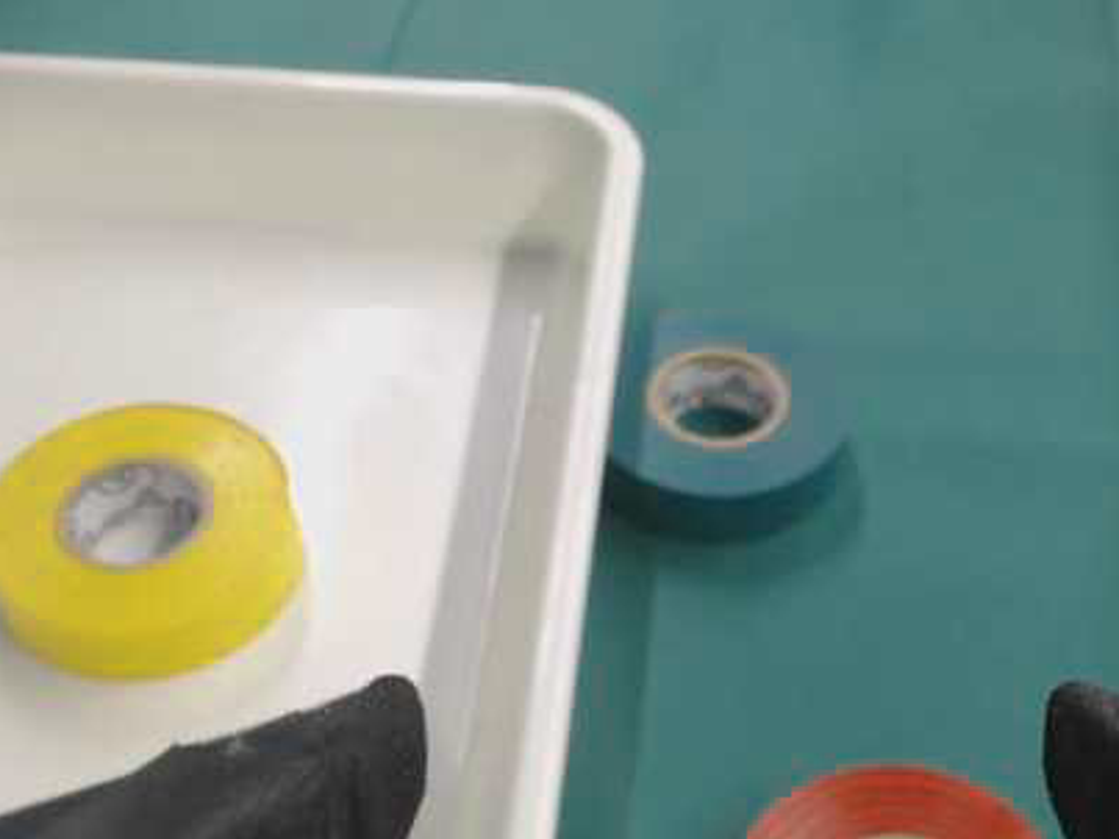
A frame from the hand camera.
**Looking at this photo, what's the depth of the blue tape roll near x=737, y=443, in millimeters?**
457 mm

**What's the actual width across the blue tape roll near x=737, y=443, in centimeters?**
5.3 cm

